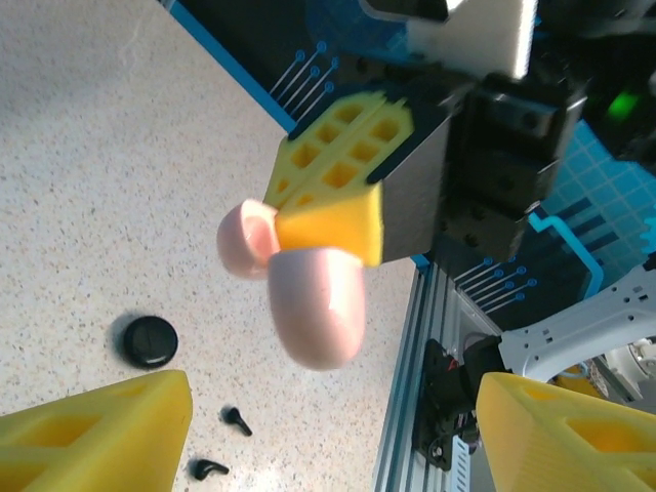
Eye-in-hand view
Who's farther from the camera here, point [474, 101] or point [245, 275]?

Point [474, 101].

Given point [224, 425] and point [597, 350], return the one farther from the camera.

Point [597, 350].

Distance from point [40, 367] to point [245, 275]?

28.6 centimeters.

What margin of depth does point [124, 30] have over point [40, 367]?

26.4 centimeters.

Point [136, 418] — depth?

7.0 centimeters.

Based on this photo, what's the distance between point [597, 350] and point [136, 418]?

51.9 centimeters.

